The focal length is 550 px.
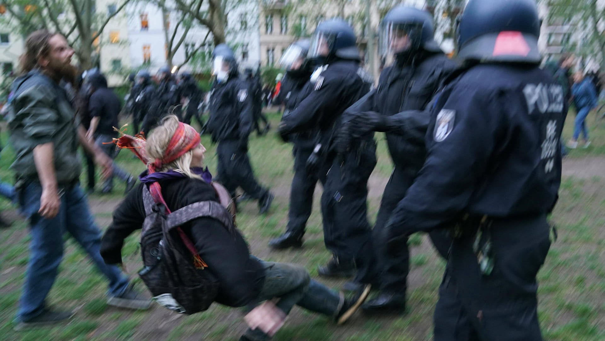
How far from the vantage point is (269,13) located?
42.2 m

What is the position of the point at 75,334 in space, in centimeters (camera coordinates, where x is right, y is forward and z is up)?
(-155, 374, -112)

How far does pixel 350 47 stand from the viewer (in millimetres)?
4438

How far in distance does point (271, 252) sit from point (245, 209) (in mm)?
1861

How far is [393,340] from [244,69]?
13546 millimetres

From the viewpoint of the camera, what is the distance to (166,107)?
43.4 feet

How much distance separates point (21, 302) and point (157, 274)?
169cm

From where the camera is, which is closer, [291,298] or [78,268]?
[291,298]

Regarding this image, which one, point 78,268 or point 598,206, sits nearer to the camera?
point 78,268

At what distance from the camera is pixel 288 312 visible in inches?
121

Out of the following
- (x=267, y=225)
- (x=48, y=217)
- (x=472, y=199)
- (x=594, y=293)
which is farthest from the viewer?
(x=267, y=225)

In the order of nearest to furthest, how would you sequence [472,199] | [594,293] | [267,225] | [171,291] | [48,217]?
[472,199]
[171,291]
[48,217]
[594,293]
[267,225]

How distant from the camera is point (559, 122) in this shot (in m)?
2.14

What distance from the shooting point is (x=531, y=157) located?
1975 millimetres

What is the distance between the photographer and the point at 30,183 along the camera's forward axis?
3.63 m

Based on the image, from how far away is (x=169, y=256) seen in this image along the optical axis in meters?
2.60

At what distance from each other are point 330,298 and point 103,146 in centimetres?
589

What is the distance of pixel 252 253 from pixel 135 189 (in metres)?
2.76

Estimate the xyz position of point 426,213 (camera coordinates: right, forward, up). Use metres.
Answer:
(0.46, 2.02, -0.16)

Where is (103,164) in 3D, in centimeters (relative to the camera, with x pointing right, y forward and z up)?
(-142, 391, 4)

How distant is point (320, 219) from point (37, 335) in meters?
3.51

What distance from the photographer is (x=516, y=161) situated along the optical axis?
1.98 m
